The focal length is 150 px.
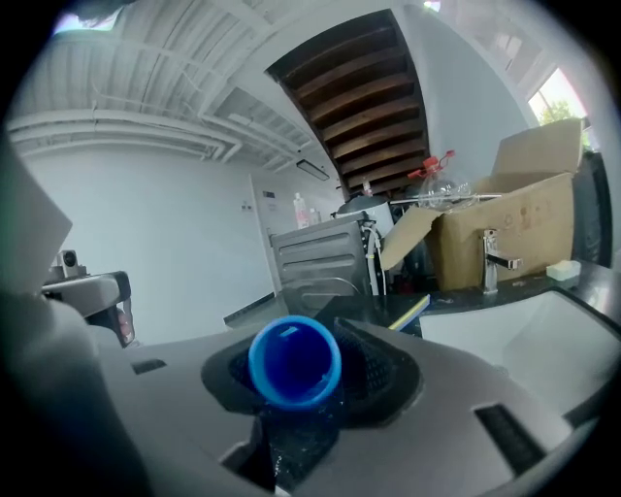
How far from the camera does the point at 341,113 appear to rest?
1264mm

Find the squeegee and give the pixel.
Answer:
(292, 361)

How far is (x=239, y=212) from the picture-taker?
6.554 feet

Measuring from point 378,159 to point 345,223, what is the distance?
1.654m

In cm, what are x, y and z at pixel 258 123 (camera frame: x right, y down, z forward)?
(-64.0, -149.4, 141.5)

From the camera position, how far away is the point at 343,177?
2035 millimetres

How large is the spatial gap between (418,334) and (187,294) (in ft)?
6.136

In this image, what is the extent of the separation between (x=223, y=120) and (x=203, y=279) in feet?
5.950

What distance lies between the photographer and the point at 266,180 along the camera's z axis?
2560 millimetres

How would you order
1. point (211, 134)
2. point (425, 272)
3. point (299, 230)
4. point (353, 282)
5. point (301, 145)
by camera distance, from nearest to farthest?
point (353, 282)
point (299, 230)
point (425, 272)
point (211, 134)
point (301, 145)

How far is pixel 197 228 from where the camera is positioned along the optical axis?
146.0 cm

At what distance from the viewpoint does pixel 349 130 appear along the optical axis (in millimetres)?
1390

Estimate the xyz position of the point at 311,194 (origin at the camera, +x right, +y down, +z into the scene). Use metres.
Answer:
(0.022, -1.446, 3.948)

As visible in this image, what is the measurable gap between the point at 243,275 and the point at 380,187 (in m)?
2.419

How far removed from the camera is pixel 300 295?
77.8cm

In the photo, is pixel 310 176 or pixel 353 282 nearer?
pixel 353 282

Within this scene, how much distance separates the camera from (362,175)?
1979 millimetres

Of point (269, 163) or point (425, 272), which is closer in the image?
point (425, 272)
